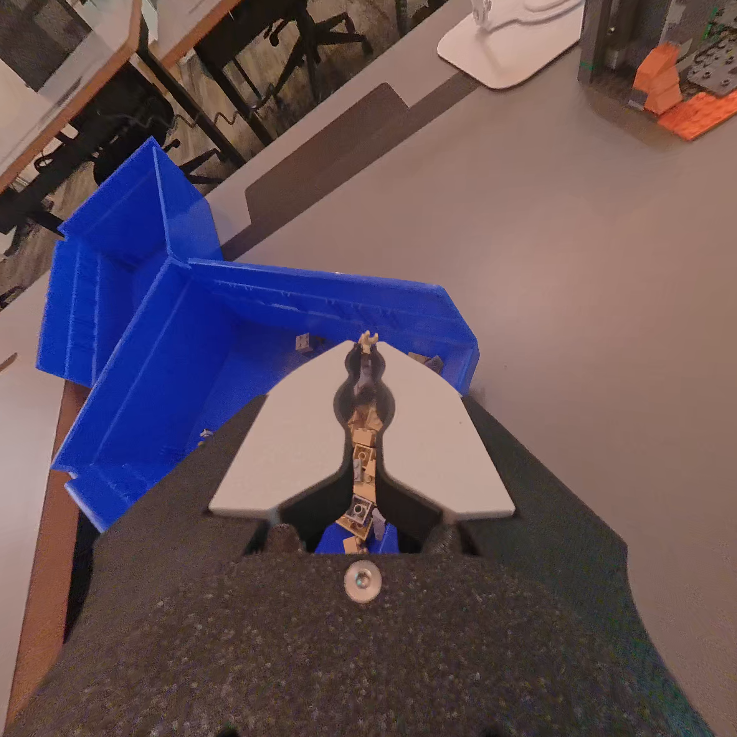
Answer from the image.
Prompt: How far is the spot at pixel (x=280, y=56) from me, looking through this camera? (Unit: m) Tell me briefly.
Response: Approximately 2.29 m.

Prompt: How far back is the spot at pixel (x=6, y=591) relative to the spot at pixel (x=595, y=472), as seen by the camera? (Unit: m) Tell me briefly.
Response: Just about 0.10 m.

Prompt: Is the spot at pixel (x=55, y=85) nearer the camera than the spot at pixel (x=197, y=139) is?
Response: yep

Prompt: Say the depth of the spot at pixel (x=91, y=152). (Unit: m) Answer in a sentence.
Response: I'd estimate 1.32 m.

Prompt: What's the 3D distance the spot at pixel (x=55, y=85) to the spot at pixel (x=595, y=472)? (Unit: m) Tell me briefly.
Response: Straight line: 2.39 m.

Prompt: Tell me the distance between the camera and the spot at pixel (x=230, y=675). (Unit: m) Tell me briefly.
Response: 0.04 m or so.

